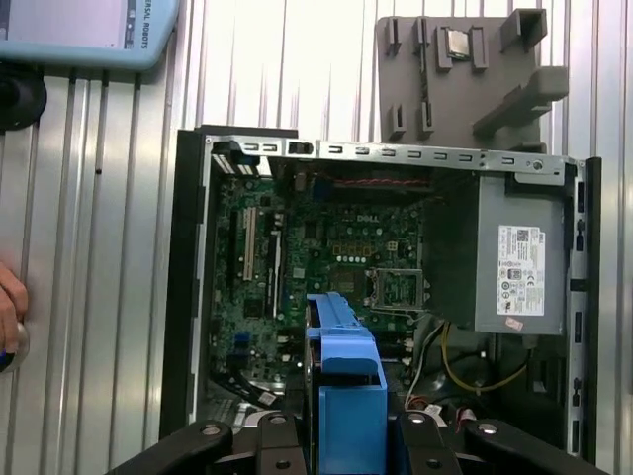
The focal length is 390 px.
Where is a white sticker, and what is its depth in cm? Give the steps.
Position in the image: (521, 242)
Edge pixels: (520, 315), (522, 227)
Size in the image = sqrt((522 - 520)^2 + (315 - 227)^2) = 88 px
Real size: about 7.7 cm
Distance from the camera = focal length * real size / size in the image = 390 * 7.7 / 88 = 34.1 cm
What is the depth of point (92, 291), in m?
0.477
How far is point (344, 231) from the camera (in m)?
0.477
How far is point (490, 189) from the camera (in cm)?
34.3
